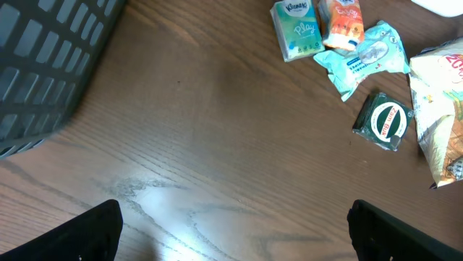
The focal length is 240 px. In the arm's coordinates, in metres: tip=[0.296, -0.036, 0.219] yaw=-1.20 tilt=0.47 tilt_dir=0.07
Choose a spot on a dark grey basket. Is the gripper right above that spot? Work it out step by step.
Dark grey basket: at (55, 31)
Spot straight below the gripper: (207, 153)
Gap right in the picture ≈ -0.126 m
Gap up in the picture ≈ 0.110 m
Picture right, in the arm's axes = (cos(yaw), sin(yaw)) = (cos(-1.20), sin(-1.20)) = (0.362, -0.932)
Picture up, in the arm's axes = (-sin(yaw), cos(yaw)) = (0.932, 0.362)
Move = gap right × picture right + gap up × picture up = -0.126 × (0.362, -0.932) + 0.110 × (0.932, 0.362) = (0.057, 0.157) m
Target = tip + move = (0.296, -0.036) + (0.057, 0.157) = (0.353, 0.121) m
Length of the move = √(0.057² + 0.157²) = 0.167 m
Lined up (within 0.02 m)? 0.167 ≥ 0.02, so no
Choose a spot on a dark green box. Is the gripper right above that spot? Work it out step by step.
Dark green box: at (385, 118)
Spot straight below the gripper: (207, 153)
Gap right in the picture ≈ 0.244 m
Gap up in the picture ≈ 0.051 m
Picture right, in the arm's axes = (cos(yaw), sin(yaw)) = (cos(-1.20), sin(-1.20)) = (0.362, -0.932)
Picture up, in the arm's axes = (-sin(yaw), cos(yaw)) = (0.932, 0.362)
Move = gap right × picture right + gap up × picture up = 0.244 × (0.362, -0.932) + 0.051 × (0.932, 0.362) = (0.136, -0.209) m
Target = tip + move = (0.296, -0.036) + (0.136, -0.209) = (0.432, -0.245) m
Length of the move = √(0.136² + (-0.209)²) = 0.249 m
Lined up (within 0.02 m)? 0.249 ≥ 0.02, so no
